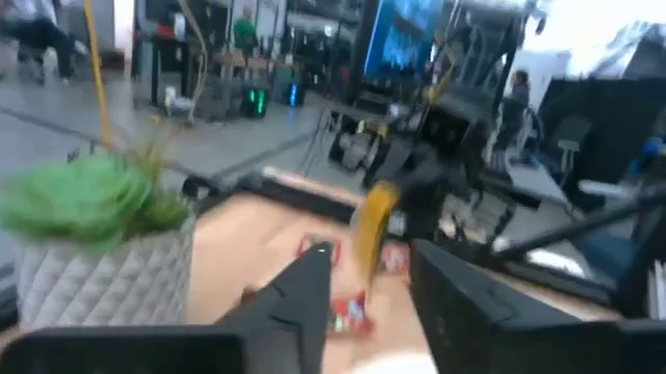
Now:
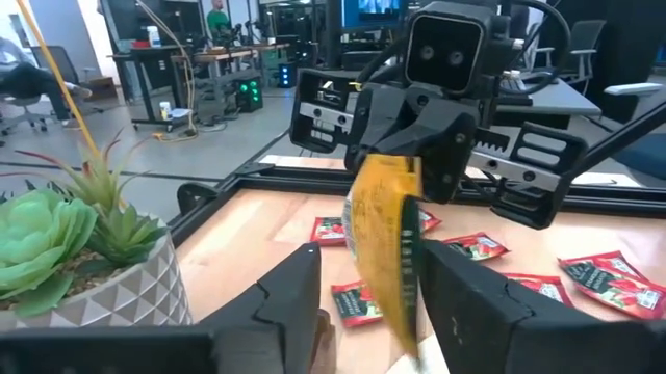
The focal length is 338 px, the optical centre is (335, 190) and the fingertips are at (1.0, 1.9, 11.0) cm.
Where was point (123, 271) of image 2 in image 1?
[159, 234]
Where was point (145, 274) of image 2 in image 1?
[175, 243]
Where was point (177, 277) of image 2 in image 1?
[191, 253]
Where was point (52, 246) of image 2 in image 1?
[115, 202]
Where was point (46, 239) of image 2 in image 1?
[111, 196]
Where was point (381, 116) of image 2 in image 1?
[393, 160]
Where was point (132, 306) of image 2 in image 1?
[159, 266]
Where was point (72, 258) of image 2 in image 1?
[125, 215]
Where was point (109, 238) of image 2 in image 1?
[153, 206]
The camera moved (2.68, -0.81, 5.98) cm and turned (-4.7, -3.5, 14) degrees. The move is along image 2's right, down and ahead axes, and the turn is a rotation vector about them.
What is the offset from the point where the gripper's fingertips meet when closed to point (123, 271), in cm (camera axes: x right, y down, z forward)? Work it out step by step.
Same point in image 1: (159, 234)
Lens distortion: small
Without the rotation = (159, 234) rotated by (4.7, 3.5, -14) degrees = (198, 243)
Shift in x = 198 - 123 = 75 px
Pixels from centre = 198 - 335 = -137 px
Depth = (focal length * move right - pixels from centre * move ahead) / shift = (338 * 2.68 - (-137) * 5.98) / 75 = (905.84 - (-819.26)) / 75 = 1725.1 / 75 = 23.0 cm
Right of the camera ≈ -14.7 cm
Down from the camera ≈ 5.6 cm
From the fingertips = (right, down, depth) - fingertips = (-14.7, 5.6, 23.0) - (1.0, 1.9, 11.0) = (-15.7, 3.7, 12.0) cm
Between the fingers? no
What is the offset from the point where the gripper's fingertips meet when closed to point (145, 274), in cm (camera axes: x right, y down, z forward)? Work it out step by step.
Same point in image 1: (175, 243)
Lens distortion: small
Without the rotation = (175, 243) rotated by (4.7, 3.5, -14) degrees = (215, 247)
Shift in x = 215 - 145 = 70 px
Pixels from centre = 215 - 335 = -120 px
Depth = (focal length * move right - pixels from centre * move ahead) / shift = (338 * 2.68 - (-120) * 5.98) / 70 = (905.84 - (-717.6)) / 70 = 1623.44 / 70 = 23.2 cm
Right of the camera ≈ -13.3 cm
Down from the camera ≈ 5.8 cm
From the fingertips = (right, down, depth) - fingertips = (-13.3, 5.8, 23.2) - (1.0, 1.9, 11.0) = (-14.3, 3.9, 12.2) cm
Between the fingers? no
